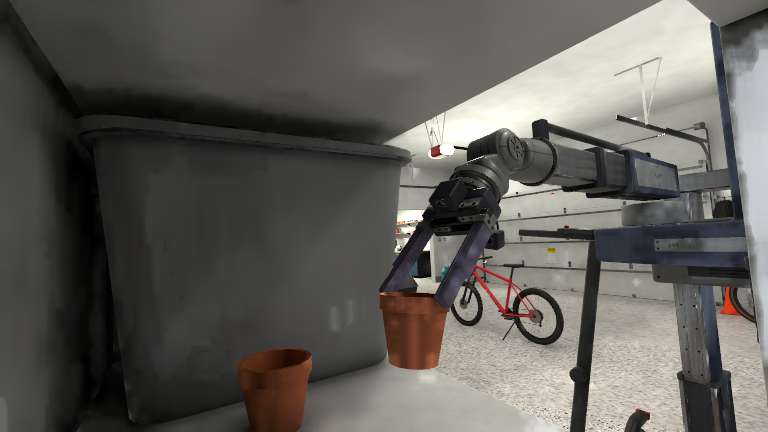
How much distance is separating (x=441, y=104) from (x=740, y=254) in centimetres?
65.9

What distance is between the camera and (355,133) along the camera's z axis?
63.0 cm

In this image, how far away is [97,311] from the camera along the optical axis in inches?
26.47

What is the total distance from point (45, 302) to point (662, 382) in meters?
3.931

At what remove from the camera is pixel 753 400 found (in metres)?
2.522

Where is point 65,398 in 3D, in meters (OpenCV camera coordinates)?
(-0.437, 0.250, 0.469)

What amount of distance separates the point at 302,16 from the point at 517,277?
9.125 metres

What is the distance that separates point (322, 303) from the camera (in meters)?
0.551

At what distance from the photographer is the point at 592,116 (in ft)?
20.590

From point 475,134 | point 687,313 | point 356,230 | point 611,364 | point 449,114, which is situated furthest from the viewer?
point 475,134

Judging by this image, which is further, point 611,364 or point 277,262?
point 611,364

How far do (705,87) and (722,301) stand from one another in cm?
333.6

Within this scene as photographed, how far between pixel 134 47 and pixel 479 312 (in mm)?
4963

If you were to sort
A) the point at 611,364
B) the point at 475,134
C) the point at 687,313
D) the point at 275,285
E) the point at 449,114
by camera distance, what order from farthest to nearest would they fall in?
1. the point at 475,134
2. the point at 449,114
3. the point at 611,364
4. the point at 687,313
5. the point at 275,285

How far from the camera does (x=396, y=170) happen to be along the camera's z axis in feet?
2.067

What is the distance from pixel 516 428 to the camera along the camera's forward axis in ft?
1.277

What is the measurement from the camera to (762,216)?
197 mm

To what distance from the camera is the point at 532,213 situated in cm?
821.0

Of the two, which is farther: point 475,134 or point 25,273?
point 475,134

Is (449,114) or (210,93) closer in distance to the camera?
(210,93)

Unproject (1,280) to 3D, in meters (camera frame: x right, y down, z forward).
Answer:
(-0.332, 0.056, 0.297)

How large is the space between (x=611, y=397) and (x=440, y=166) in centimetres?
785.6

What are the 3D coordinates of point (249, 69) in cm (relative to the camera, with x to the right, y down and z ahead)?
(-15.1, -16.4, 38.4)
